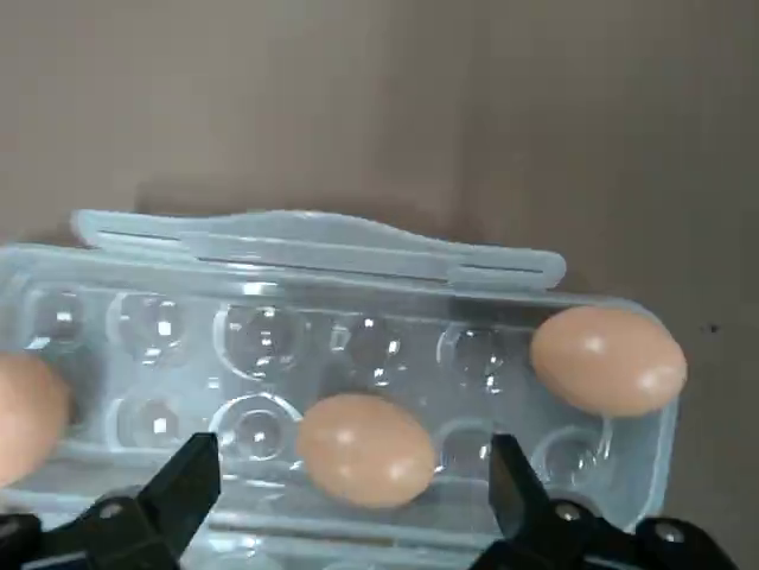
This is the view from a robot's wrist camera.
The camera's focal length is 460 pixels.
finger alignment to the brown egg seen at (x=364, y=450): 0.1in to the right, 0.5in down
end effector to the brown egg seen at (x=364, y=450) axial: 0.7in
